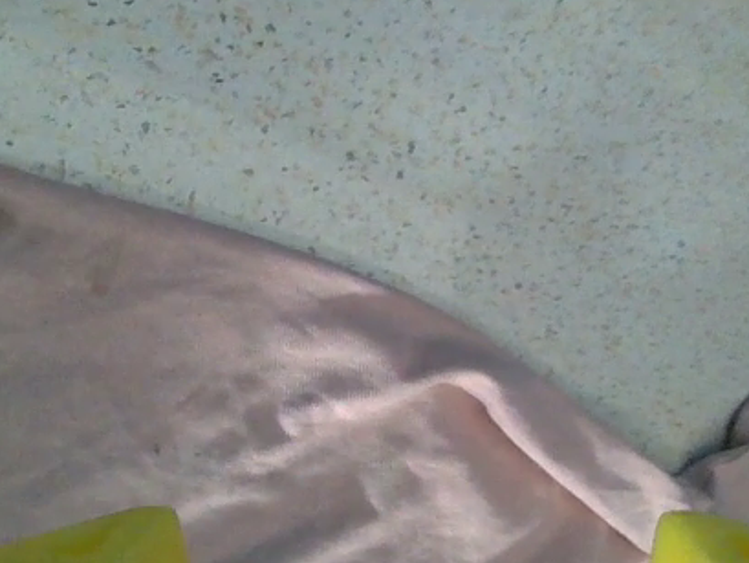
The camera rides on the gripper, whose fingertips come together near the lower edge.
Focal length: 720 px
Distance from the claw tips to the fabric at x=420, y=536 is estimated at 210 millimeters.
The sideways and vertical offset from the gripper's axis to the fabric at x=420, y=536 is 2 millimeters to the right and 151 millimeters down.
